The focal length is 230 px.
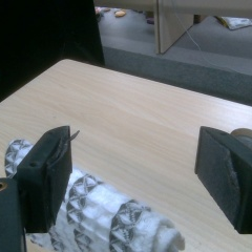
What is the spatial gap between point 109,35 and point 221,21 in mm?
996

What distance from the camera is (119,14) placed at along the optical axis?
8.103 ft

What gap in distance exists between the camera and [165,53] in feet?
5.919

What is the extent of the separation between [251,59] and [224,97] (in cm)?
42.7

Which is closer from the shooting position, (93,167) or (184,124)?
(93,167)

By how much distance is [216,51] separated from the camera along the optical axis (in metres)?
1.728

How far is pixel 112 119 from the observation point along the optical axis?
1.552 feet

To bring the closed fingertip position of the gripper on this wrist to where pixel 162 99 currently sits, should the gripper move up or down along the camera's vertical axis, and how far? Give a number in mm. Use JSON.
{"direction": "up", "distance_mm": 64}

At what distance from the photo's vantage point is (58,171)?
78mm

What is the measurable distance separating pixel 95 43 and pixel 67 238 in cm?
139.2

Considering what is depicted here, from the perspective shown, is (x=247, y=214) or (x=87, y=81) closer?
(x=247, y=214)

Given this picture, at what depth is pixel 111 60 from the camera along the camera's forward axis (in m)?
1.922

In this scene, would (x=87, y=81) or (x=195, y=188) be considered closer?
(x=195, y=188)

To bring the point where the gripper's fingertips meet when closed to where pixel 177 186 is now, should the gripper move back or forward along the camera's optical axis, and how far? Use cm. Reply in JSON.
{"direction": "forward", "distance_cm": 23.8}

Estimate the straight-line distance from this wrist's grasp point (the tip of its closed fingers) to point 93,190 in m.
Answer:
0.049

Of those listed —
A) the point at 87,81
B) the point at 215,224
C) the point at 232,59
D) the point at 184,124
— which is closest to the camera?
the point at 215,224

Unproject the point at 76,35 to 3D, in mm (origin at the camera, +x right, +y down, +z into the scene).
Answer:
(-325, -590, 1462)

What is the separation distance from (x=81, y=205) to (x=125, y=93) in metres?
0.405

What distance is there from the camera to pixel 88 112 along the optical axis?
1.633 feet

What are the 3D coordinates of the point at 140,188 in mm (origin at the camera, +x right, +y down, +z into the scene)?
(21, 97, 355)

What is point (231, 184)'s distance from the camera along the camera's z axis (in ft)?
0.262

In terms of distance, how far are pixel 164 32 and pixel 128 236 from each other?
1787 millimetres

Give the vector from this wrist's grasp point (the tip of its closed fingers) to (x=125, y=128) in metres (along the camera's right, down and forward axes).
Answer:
(-0.004, -0.001, 0.336)

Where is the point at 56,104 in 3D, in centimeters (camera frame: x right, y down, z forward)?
(-16.6, -5.1, 53.5)

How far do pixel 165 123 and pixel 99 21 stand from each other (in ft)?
7.574

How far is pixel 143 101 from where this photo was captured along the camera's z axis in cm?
49.9

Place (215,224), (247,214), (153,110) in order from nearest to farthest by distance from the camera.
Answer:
(247,214) → (215,224) → (153,110)
